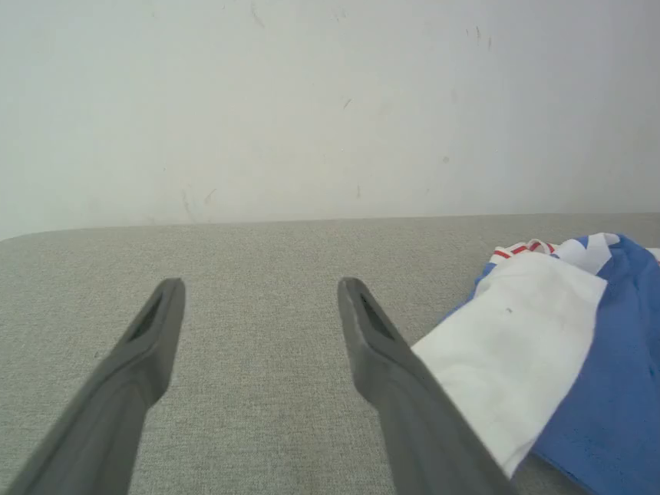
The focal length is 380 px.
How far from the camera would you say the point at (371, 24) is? 48.0 cm
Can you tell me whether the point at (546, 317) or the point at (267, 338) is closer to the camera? the point at (546, 317)
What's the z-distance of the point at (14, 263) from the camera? 36.0 cm
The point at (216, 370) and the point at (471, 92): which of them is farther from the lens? the point at (471, 92)
